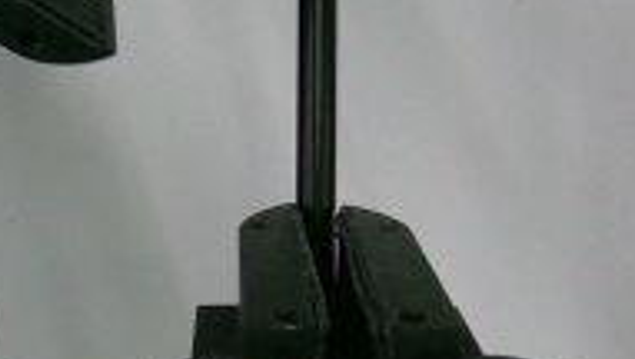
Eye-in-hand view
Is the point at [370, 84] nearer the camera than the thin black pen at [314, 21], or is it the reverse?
thin black pen at [314, 21]

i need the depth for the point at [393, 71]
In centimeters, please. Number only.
21.2

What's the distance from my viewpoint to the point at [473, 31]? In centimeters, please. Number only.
21.3

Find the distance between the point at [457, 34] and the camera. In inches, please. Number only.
8.4

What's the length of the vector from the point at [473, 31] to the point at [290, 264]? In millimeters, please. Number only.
146

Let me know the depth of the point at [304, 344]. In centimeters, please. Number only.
7.5

